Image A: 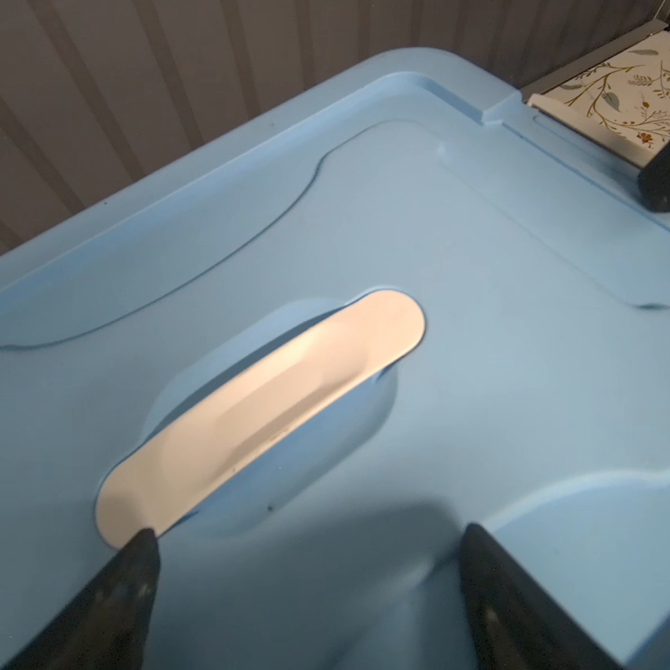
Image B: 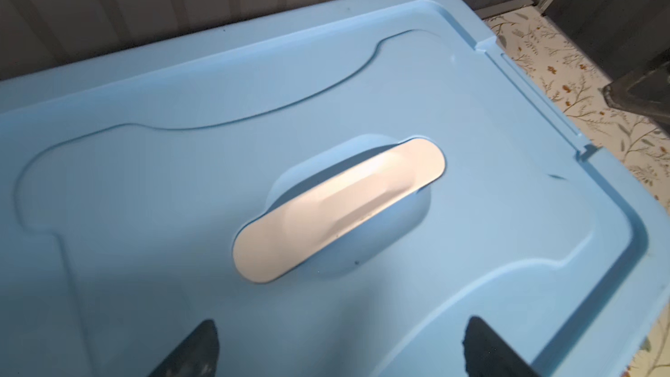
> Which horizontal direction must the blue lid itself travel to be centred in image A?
Left
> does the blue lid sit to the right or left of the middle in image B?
Left
